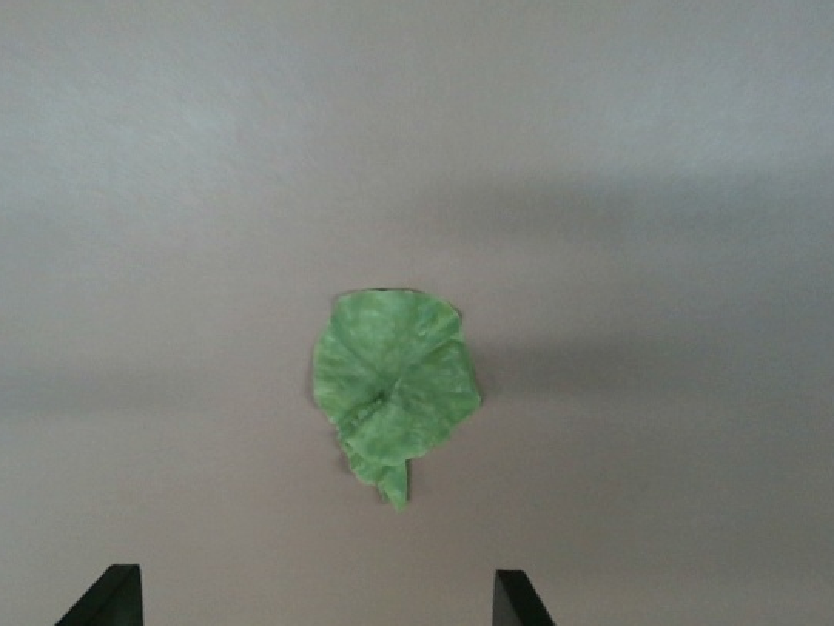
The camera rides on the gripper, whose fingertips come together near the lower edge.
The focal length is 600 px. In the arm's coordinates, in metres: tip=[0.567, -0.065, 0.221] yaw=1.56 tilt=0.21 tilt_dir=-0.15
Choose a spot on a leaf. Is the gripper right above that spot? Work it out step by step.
Leaf: at (393, 373)
Spot straight below the gripper: (349, 367)
Gap right in the image ≈ 0.028 m
Gap up in the image ≈ -0.004 m
Image right, in the arm's axes = (cos(yaw), sin(yaw)) = (cos(1.56), sin(1.56)) = (0.011, 1.000)
Image up, in the arm's axes = (-sin(yaw), cos(yaw)) = (-1.000, 0.011)
Move = gap right · image right + gap up · image up = 0.028 · (0.011, 1.000) + (-0.004) · (-1.000, 0.011) = (0.004, 0.028) m
Goal = tip + move = (0.567, -0.065) + (0.004, 0.028) = (0.571, -0.037) m
Distance to move = √(0.004² + 0.028²) = 0.028 m
Lined up (within 0.02 m)? 0.028 ≥ 0.02, so no
